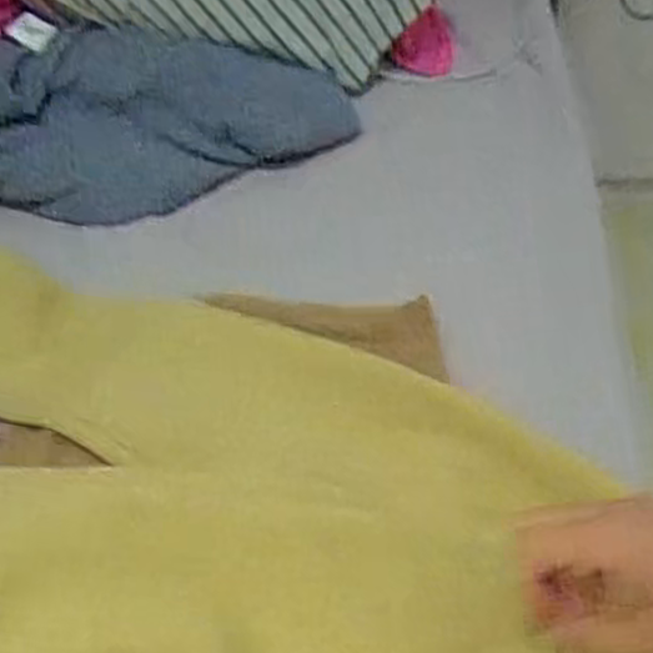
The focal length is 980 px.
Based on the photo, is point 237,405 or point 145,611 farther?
point 237,405

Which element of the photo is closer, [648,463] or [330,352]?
[330,352]

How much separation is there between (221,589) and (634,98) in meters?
1.06

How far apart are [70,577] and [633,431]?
118.5 centimetres

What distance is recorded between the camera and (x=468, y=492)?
1.893 ft

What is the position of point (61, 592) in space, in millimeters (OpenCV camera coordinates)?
(-124, 125, 446)

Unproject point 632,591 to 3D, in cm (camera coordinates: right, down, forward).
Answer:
(11.6, 10.1, 38.0)

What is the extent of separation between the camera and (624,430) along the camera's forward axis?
149.0 cm

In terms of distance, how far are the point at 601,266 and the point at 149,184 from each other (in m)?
0.94

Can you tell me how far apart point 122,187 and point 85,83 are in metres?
0.09

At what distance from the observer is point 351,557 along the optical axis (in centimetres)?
48.7

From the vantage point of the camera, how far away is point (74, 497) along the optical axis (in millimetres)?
472

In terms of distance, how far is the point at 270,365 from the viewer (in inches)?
24.68

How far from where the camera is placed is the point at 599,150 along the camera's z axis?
1385mm

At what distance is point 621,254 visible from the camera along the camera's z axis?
1517 mm

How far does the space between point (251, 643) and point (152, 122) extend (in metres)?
0.46

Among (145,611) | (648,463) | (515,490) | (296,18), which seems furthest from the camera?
(648,463)

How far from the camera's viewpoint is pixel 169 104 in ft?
2.54

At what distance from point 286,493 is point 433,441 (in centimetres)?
12.0

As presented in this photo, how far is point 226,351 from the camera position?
24.76 inches

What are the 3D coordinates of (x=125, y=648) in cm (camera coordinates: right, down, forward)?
(-9.3, 15.0, 44.2)

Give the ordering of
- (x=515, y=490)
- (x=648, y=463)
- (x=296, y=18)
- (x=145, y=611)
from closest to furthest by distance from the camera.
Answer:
(x=145, y=611) → (x=515, y=490) → (x=296, y=18) → (x=648, y=463)
